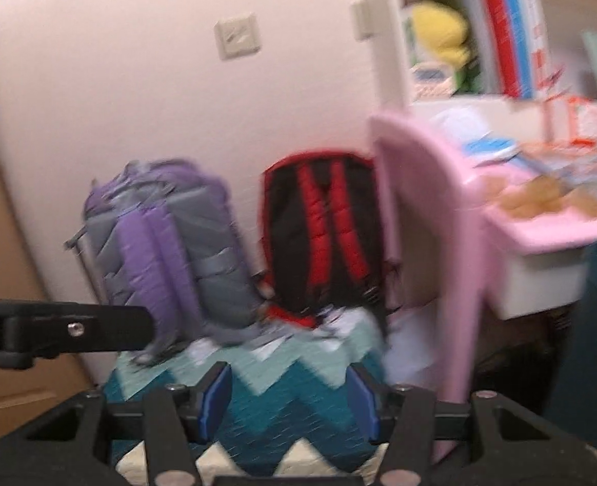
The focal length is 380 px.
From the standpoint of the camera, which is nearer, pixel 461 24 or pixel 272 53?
pixel 461 24

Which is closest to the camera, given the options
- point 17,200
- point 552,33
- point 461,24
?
point 461,24

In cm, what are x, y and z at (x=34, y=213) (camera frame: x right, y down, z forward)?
(-71.8, -9.9, 86.3)

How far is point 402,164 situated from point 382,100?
0.174 meters

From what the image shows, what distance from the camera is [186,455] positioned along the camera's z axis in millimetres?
60

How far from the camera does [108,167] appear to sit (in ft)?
2.745

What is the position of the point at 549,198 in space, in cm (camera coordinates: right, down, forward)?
(25.9, -5.2, 33.3)

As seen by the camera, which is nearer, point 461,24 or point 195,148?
point 461,24

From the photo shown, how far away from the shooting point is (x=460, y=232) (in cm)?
37.7

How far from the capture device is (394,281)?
32.29 inches

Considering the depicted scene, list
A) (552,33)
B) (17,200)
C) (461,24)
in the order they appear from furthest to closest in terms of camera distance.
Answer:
1. (17,200)
2. (552,33)
3. (461,24)

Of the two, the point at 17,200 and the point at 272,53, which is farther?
the point at 17,200

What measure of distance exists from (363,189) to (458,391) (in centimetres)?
46.1

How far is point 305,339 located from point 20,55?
1018mm

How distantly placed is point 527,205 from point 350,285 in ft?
1.688

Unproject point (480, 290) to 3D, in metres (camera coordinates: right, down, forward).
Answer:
(0.207, 0.049, 0.397)

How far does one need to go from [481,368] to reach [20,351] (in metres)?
0.860

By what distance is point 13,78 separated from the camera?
723mm

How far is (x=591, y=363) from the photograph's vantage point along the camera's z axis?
23.8 cm

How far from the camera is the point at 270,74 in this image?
0.769 m

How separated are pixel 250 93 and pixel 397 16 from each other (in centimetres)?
36.2

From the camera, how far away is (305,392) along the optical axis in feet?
2.130

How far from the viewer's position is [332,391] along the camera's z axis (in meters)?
0.638
